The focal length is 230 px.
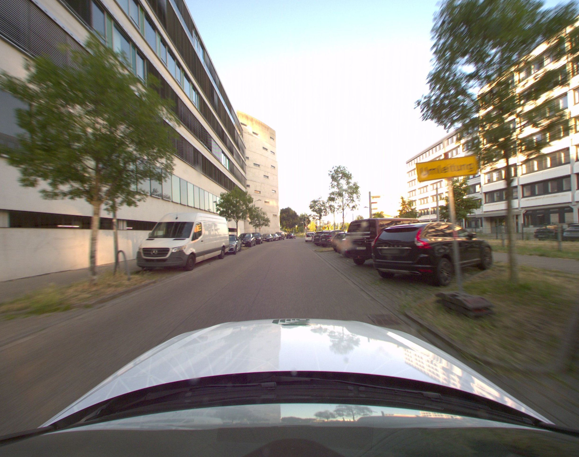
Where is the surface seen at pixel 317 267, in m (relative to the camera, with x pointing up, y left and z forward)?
(-1.68, -1.20, 9.97)

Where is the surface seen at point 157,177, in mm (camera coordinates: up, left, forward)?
(1614, 4246, 7344)

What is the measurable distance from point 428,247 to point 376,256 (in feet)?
4.60

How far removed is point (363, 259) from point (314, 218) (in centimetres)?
2424

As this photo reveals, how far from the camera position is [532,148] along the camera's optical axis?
430 centimetres

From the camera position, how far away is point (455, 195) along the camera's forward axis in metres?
31.8

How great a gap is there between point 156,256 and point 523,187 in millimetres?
44818

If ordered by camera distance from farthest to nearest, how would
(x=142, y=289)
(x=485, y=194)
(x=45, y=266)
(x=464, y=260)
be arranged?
1. (x=485, y=194)
2. (x=45, y=266)
3. (x=464, y=260)
4. (x=142, y=289)

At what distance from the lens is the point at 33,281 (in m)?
7.00

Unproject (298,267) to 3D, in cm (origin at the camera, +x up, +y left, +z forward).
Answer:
(-168, -36, 1000)

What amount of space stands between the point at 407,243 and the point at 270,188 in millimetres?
54062

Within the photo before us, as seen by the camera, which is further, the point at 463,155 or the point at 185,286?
the point at 185,286

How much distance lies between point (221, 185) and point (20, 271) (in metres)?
24.6

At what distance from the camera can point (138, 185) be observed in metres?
7.61

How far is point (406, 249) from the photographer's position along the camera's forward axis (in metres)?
6.01

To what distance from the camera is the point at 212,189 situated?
27.4 m

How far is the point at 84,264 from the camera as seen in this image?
33.5 feet

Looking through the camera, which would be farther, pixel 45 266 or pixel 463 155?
pixel 45 266

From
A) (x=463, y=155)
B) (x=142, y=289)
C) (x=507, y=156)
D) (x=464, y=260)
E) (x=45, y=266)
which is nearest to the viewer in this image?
(x=463, y=155)

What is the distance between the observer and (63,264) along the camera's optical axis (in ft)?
30.3

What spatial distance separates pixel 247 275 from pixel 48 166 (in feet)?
19.3

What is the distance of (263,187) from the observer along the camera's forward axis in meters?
55.7

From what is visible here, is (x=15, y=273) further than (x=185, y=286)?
Yes
